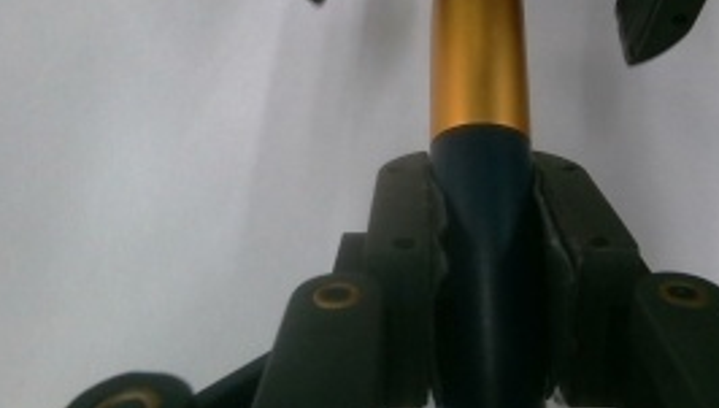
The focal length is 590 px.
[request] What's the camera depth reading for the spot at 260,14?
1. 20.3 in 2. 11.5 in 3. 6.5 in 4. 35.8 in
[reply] 3
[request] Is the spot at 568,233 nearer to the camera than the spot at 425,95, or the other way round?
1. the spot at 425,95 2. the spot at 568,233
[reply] 2
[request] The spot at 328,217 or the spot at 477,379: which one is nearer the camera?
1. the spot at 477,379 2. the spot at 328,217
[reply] 1
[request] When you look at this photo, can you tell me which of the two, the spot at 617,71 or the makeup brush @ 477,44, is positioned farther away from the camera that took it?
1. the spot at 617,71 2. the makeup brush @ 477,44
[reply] 1
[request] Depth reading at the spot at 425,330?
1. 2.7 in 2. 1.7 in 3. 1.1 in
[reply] 1
